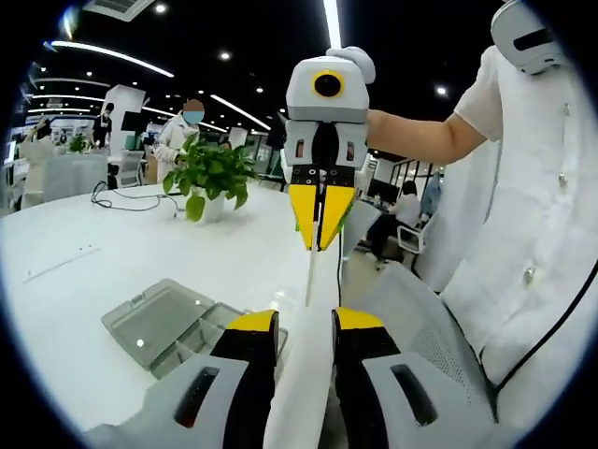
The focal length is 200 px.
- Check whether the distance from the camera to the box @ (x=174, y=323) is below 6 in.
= No.
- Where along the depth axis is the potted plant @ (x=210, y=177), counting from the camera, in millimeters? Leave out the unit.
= 591
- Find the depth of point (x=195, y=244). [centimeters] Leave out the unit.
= 48.5
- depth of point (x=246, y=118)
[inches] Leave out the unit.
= 196.9
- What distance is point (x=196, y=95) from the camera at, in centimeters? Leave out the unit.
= 386.6
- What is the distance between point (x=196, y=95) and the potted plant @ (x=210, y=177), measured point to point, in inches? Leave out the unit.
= 207.2
